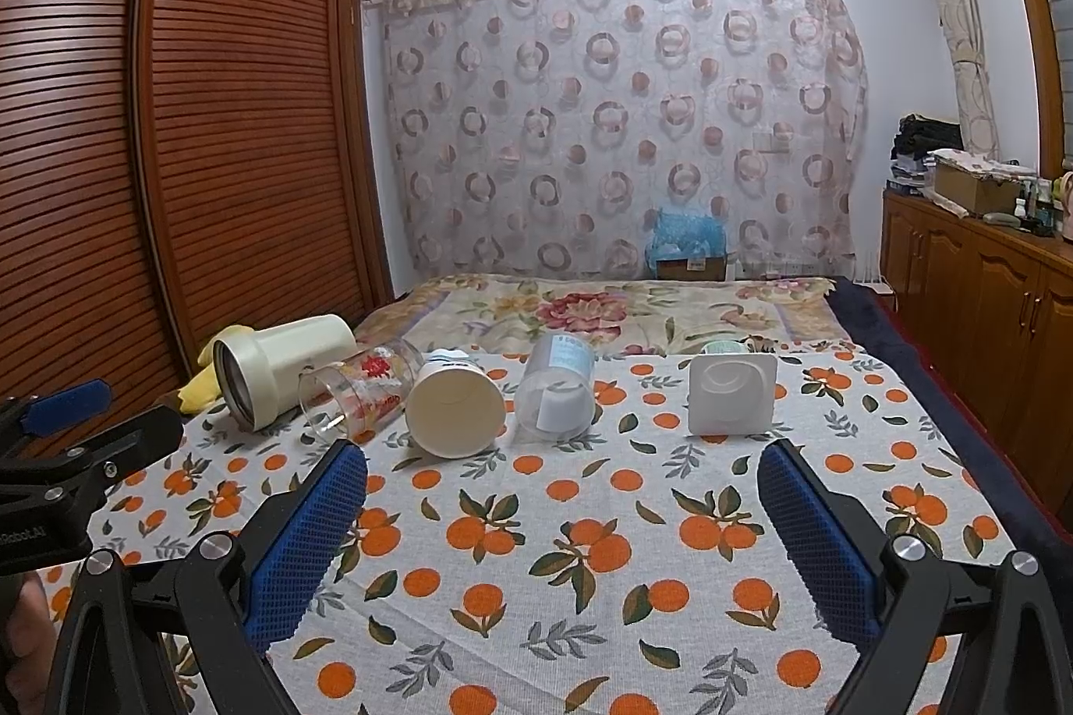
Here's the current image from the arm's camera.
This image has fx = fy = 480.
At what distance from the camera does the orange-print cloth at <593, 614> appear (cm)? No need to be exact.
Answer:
Maybe 20 cm.
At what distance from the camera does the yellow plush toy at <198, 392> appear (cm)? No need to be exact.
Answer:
Maybe 55 cm.
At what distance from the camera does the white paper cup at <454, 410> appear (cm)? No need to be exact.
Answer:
Maybe 32 cm.
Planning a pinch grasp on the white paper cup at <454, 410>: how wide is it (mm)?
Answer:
I'd say 68 mm.
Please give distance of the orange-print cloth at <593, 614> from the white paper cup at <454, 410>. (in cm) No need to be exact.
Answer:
That's roughly 17 cm.
